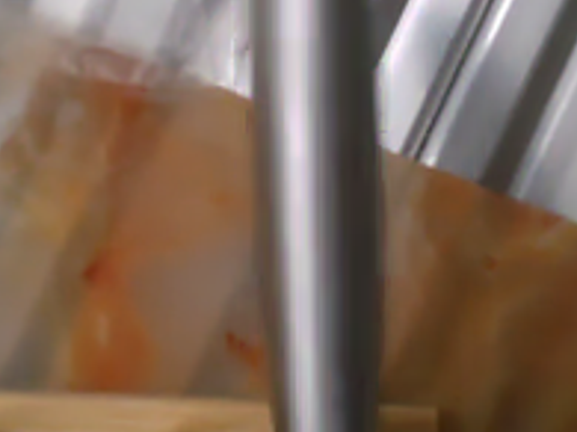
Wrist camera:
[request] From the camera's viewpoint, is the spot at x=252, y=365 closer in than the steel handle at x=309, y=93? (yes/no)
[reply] No.
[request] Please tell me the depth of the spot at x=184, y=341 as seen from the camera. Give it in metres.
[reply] Approximately 0.303 m.
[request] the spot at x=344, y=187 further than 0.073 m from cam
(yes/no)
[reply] Yes.
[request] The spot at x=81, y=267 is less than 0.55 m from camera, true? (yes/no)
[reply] Yes.
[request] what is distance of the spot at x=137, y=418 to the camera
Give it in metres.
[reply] Approximately 0.287 m.
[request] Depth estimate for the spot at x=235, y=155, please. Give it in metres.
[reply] Approximately 0.305 m.
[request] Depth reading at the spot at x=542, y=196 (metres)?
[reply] Approximately 0.301 m.
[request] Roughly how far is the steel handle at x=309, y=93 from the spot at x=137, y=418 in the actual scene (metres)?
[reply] Approximately 0.149 m.
